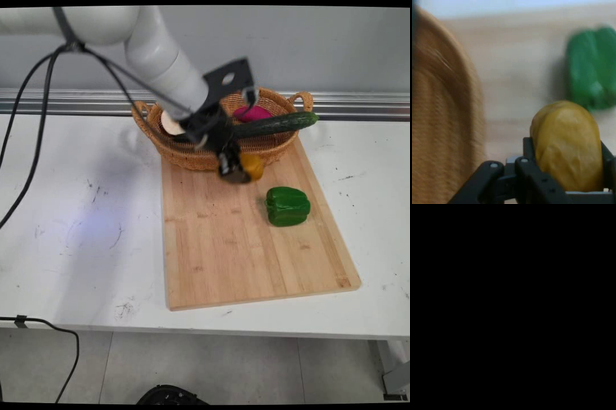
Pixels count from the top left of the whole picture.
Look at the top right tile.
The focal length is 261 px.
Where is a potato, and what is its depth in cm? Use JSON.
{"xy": [566, 145], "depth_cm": 14.4}
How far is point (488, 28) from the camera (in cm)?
37.5
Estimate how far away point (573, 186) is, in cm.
13.5
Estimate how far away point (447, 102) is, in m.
0.327
